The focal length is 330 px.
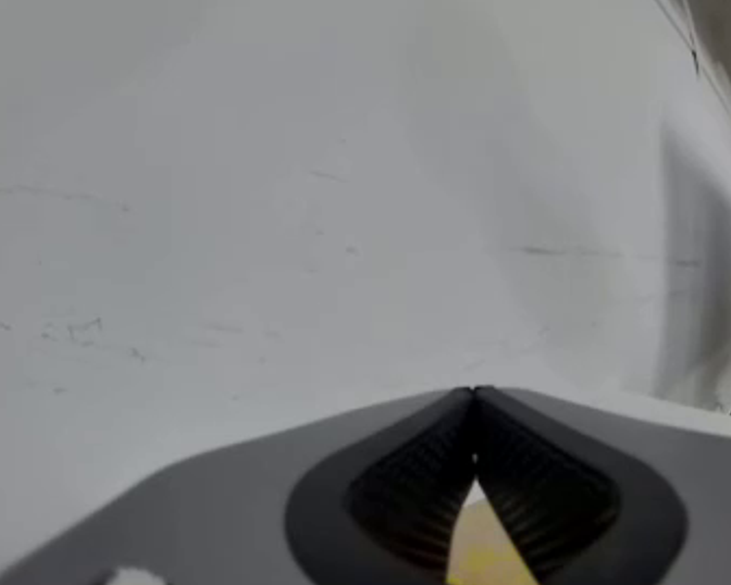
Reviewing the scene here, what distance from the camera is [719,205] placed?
2.951 feet

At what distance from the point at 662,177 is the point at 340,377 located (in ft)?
3.174

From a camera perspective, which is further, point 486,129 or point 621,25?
point 621,25

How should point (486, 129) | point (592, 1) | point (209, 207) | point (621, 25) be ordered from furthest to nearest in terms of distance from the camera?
point (621, 25) > point (592, 1) > point (486, 129) > point (209, 207)

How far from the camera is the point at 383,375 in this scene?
0.388m

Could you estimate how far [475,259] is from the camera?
418mm

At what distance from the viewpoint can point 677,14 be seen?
708mm

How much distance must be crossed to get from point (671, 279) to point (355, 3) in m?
1.027

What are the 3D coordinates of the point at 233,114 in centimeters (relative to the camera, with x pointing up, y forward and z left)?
(16.9, 30.1, 13.9)

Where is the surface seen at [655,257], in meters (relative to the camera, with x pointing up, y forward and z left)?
(0.064, 0.630, -0.739)

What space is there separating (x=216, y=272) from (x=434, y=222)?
0.806ft

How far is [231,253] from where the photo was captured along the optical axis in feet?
1.052

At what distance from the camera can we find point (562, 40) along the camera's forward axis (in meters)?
0.441

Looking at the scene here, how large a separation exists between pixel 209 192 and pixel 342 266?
15.0 cm

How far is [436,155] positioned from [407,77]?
0.108m

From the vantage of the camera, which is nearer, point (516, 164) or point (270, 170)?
point (270, 170)

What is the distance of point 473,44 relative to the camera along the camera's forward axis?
0.378m

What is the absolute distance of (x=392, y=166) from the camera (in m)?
0.363

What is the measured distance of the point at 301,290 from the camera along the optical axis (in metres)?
0.347

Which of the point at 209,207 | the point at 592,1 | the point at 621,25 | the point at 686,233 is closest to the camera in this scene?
the point at 209,207

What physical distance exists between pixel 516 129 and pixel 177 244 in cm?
46.8

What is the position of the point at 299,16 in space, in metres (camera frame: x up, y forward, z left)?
(0.301, 0.301, 0.095)
